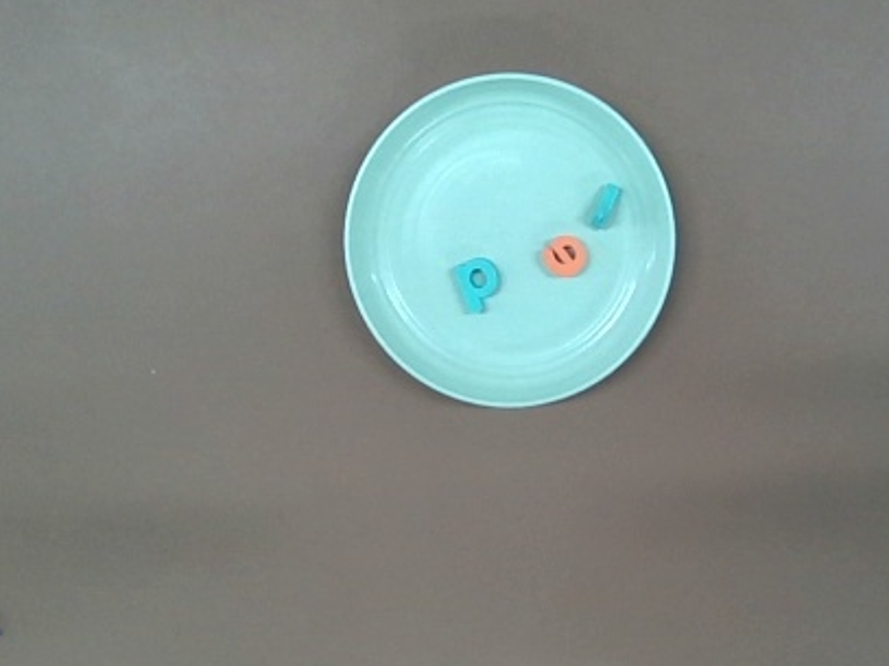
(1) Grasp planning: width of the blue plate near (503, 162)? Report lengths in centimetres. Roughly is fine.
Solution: 20
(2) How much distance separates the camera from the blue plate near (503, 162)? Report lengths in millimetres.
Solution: 516
